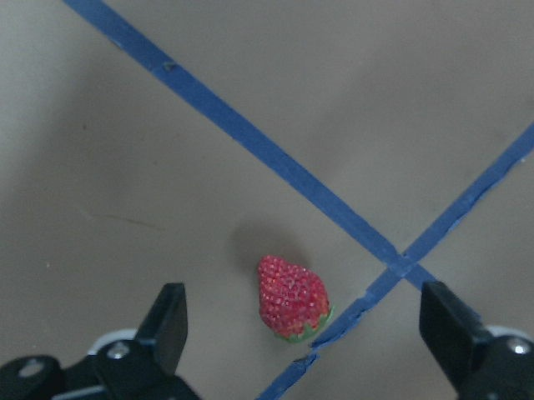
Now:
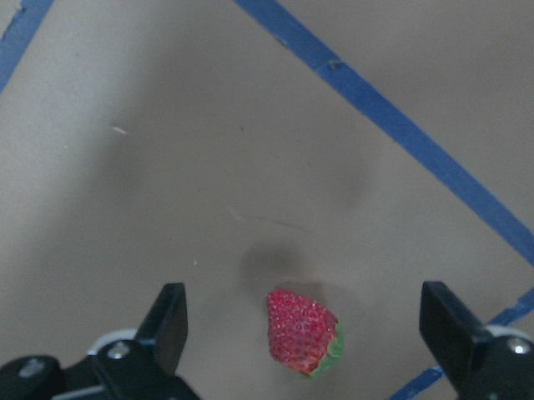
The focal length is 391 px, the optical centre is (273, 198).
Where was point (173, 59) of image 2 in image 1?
[8, 58]
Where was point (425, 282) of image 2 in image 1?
on the gripper
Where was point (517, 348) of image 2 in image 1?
on the gripper
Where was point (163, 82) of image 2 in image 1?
[0, 81]
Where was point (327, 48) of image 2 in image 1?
[160, 51]
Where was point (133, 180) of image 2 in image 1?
out of view
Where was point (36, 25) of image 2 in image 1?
out of view
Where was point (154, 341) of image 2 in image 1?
on the gripper
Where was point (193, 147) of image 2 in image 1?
[35, 146]
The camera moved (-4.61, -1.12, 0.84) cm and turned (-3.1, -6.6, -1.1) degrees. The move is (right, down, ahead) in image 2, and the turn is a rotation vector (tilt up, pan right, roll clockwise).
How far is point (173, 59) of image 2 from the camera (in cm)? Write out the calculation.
In image 1: (8, 58)
Lens distortion: small
Without the rotation = (8, 58) rotated by (3.1, 6.6, 1.1) degrees = (67, 40)
Parallax in x = 67 − 173 = -106 px
Pixels from centre = 67 − 273 = -206 px
Depth = (focal length × move right − pixels from centre × move ahead) ÷ parallax = (391 × (-4.61) − (-206) × 0.84) ÷ (-106) = (-1802.51 − (-173.04)) ÷ (-106) = -1629.47 ÷ (-106) = 15.4 cm
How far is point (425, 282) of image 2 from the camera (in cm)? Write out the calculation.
In image 1: it moves with the camera, so can't triangulate
Depth by eye ≈ 14.1 cm
